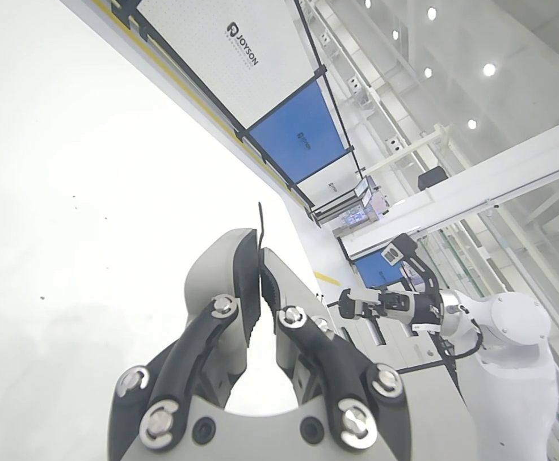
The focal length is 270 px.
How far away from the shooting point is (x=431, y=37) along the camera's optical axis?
4.46m

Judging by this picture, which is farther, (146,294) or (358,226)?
(358,226)

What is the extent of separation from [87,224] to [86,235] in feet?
0.04

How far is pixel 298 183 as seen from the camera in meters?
3.54

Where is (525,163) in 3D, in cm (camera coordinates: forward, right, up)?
(324.1, 286.9, 78.7)

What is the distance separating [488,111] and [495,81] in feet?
1.36

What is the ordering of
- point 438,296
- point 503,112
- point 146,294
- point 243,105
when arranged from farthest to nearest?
point 503,112, point 243,105, point 438,296, point 146,294

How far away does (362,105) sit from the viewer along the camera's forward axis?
5.30 metres

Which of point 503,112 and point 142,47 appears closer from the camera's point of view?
point 142,47

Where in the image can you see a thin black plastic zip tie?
(261,224)

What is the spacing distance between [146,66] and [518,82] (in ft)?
14.66

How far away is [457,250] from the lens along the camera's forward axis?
483.1cm

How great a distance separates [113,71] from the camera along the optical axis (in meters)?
0.33

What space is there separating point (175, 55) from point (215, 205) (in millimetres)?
2005

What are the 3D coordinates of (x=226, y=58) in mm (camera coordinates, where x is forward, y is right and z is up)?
(1971, -400, 1284)

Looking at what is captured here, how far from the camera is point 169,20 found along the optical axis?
1.70 m

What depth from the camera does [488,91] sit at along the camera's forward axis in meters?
4.01

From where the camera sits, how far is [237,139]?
2576mm
